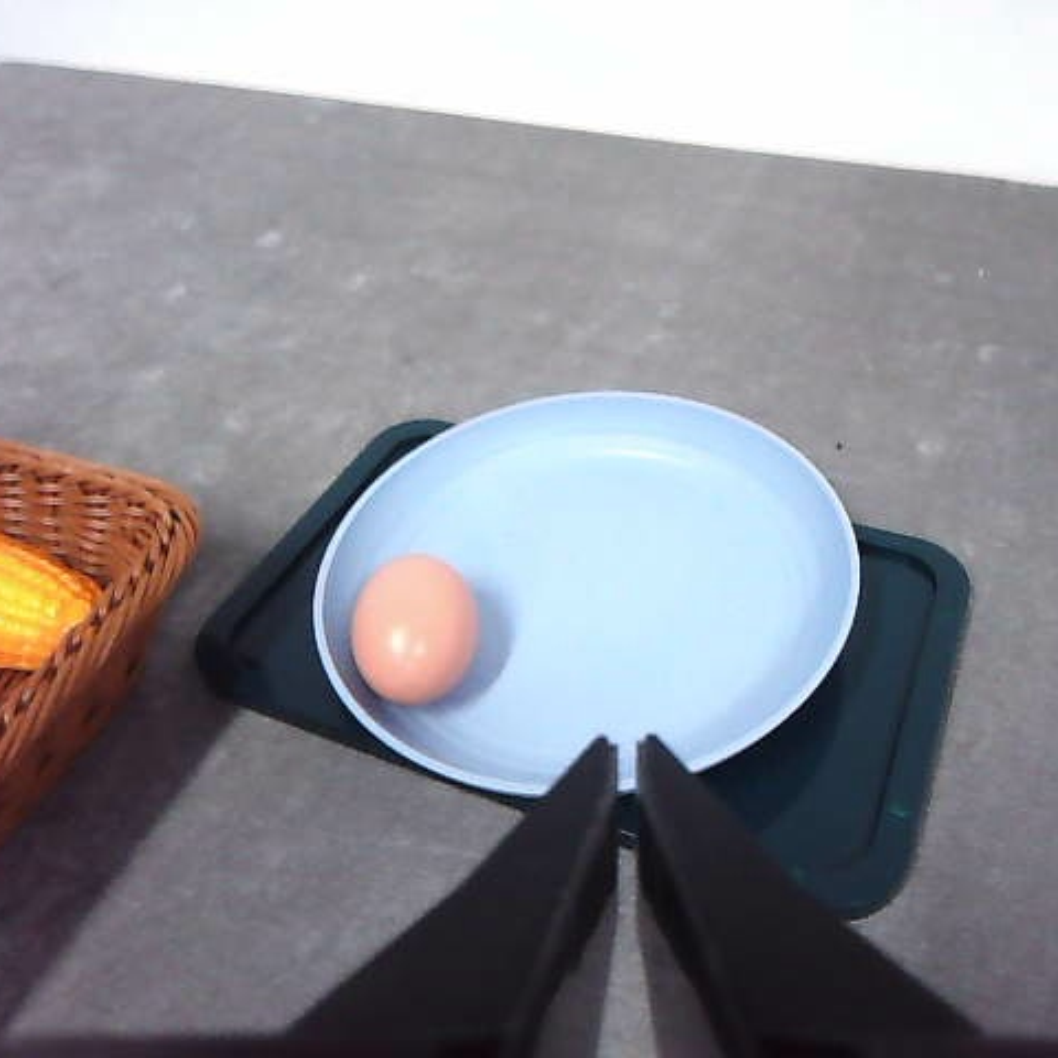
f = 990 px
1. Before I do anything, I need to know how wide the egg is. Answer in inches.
Something like 1.7 inches.
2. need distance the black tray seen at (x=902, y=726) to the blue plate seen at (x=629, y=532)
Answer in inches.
Roughly 5.1 inches in a straight line.
